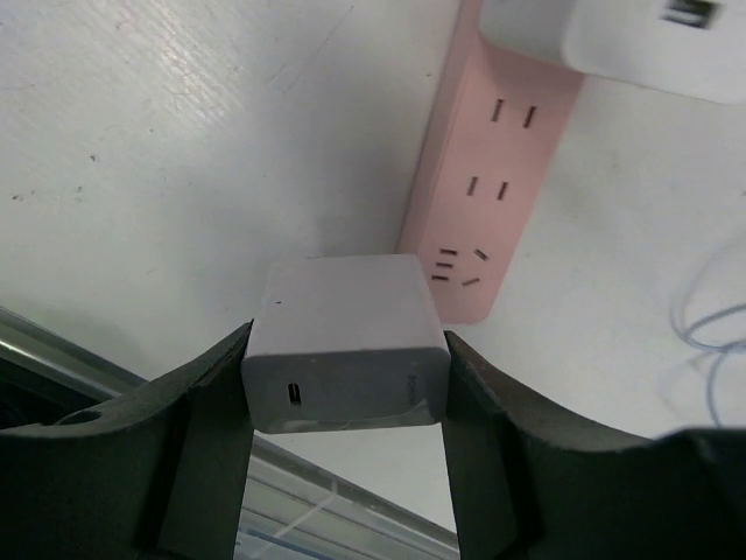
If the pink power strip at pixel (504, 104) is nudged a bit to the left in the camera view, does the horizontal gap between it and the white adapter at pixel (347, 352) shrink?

yes

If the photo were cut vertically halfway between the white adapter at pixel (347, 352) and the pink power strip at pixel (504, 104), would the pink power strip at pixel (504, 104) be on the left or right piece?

right

